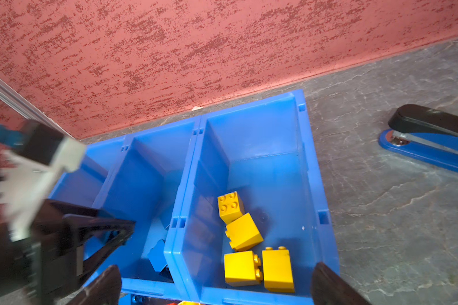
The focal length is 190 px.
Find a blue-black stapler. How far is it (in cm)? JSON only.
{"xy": [433, 136], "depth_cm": 23.6}
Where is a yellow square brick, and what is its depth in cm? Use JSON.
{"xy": [242, 232], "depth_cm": 26.6}
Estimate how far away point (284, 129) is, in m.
0.305
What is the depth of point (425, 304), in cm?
19.3
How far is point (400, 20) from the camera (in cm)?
36.0
